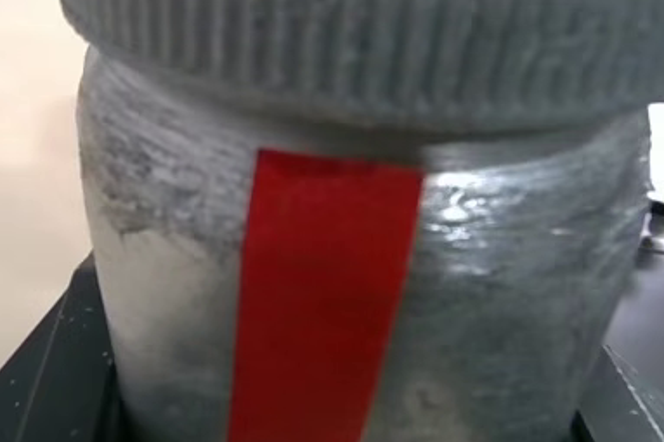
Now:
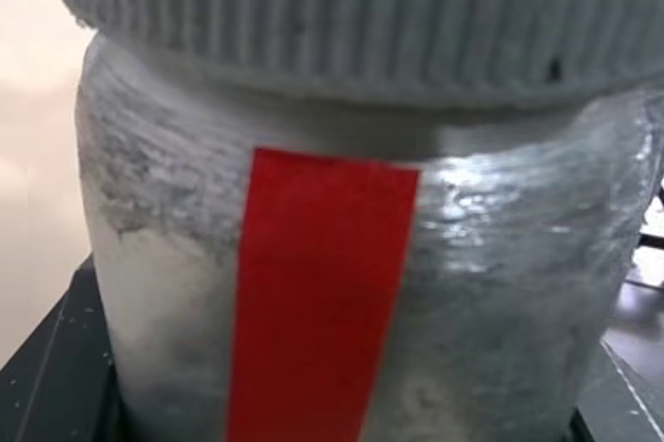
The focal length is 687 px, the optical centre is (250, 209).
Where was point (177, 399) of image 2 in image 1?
on the gripper
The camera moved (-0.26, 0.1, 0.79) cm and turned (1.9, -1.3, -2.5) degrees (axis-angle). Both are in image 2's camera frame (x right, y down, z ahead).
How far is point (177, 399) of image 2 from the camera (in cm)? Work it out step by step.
In image 1: it moves with the camera, so can't triangulate
Depth ≈ 5.7 cm
